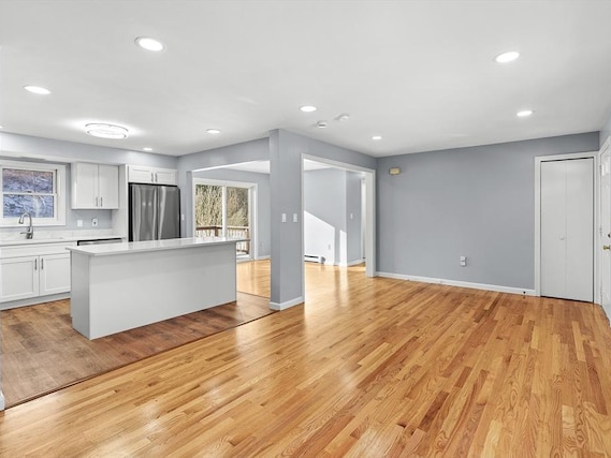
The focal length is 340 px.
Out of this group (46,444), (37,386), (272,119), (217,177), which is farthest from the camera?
(217,177)

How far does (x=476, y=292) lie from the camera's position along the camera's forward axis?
209 inches

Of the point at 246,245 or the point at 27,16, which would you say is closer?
the point at 27,16

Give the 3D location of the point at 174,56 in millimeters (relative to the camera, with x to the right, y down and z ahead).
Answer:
(-944, -1249, 2479)

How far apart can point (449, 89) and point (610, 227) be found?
2.47m

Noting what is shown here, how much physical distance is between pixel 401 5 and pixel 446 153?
4.39m

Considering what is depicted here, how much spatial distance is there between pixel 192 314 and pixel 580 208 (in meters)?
5.44

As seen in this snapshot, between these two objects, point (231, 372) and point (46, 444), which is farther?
point (231, 372)

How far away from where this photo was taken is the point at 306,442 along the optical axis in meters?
1.87

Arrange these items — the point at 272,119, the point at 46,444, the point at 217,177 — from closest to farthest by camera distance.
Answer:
the point at 46,444 < the point at 272,119 < the point at 217,177

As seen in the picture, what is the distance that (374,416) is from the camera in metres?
2.09

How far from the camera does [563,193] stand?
478cm

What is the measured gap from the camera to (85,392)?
2.46 m

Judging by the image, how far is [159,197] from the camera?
628 cm

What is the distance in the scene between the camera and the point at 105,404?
7.51 ft

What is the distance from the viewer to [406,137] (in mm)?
4995

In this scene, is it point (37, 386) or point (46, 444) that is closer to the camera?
point (46, 444)

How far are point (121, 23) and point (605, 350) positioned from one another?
4590mm

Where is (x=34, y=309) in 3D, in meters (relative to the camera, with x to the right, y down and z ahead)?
(-3.66, 1.09, 4.70)

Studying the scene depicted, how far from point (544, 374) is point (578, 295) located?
2892mm

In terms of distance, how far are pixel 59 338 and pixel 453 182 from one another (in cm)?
583

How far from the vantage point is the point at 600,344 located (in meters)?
3.14

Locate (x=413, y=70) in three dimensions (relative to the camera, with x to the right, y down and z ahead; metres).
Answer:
(0.87, -1.26, 2.67)
